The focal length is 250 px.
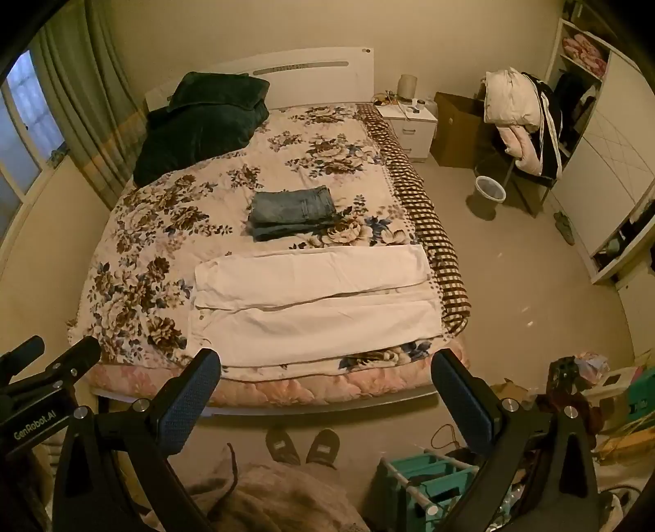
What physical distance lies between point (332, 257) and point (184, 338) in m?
0.482

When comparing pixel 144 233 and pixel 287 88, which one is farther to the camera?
pixel 287 88

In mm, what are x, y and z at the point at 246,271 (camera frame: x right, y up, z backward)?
(-230, 18, -696)

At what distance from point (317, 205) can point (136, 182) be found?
42.26 inches

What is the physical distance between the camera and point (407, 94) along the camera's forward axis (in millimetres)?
1476

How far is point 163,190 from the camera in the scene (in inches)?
36.71

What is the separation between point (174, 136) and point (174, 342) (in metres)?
1.128

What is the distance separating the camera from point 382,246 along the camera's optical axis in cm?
74.3

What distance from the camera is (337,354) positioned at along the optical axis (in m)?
0.600

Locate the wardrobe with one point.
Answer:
[605, 135]

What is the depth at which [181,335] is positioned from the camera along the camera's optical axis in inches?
23.60

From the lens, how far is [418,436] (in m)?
0.866

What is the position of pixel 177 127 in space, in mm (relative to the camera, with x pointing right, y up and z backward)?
(-824, 827, -1015)

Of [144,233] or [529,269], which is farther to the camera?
[529,269]

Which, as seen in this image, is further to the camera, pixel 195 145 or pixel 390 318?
pixel 195 145

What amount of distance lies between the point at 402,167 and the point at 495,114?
1022 mm

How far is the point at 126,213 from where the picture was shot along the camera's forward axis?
0.861m

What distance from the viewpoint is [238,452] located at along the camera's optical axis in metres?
0.849
